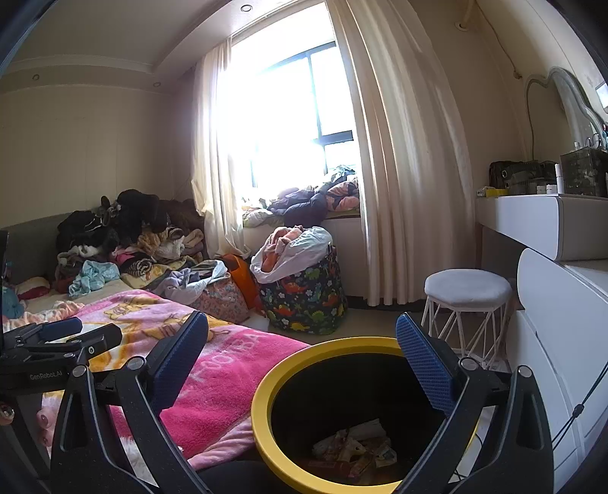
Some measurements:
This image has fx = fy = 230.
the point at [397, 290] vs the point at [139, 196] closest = point at [397, 290]
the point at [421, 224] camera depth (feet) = 3.9
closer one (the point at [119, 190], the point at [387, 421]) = point at [387, 421]
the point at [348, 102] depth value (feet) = 4.0
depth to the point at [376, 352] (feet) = 1.1
